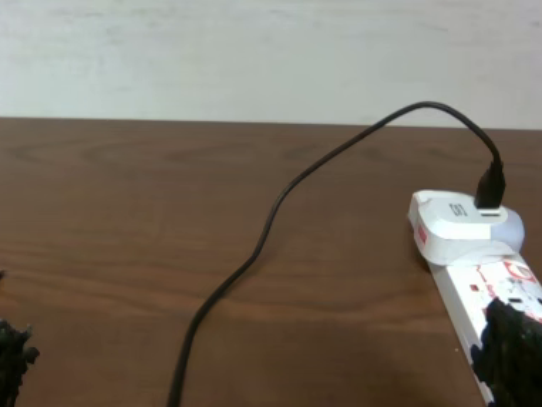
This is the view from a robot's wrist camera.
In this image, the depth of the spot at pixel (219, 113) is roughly 0.61 m.
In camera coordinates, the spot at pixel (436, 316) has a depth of 0.33 m.
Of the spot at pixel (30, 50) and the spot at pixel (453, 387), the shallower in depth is the spot at pixel (453, 387).
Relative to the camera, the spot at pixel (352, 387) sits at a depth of 0.28 m.
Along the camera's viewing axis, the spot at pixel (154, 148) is 0.54 m out.
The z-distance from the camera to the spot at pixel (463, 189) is 0.47 m.
